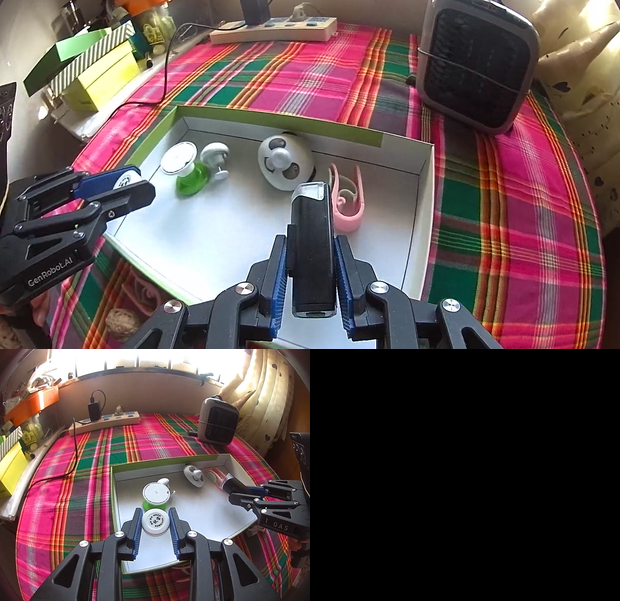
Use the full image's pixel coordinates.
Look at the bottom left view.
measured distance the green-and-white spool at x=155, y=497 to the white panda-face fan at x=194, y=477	8.0 centimetres
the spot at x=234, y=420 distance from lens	24.1 centimetres
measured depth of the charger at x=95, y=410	30.9 centimetres
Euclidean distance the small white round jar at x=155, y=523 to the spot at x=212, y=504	12.0 centimetres
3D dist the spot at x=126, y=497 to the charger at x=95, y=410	32.7 centimetres
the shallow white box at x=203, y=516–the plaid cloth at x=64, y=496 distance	23.6 centimetres
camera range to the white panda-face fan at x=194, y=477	18.5 centimetres
